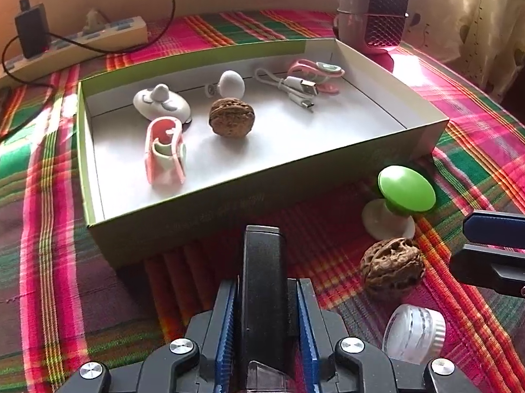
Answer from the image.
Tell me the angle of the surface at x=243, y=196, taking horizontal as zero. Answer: 89 degrees
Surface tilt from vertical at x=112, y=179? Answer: 87 degrees
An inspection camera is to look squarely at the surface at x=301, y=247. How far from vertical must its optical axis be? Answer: 0 degrees
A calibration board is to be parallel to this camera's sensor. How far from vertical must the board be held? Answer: 48 degrees
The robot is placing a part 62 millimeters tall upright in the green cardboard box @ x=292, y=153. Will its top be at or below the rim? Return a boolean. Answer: false
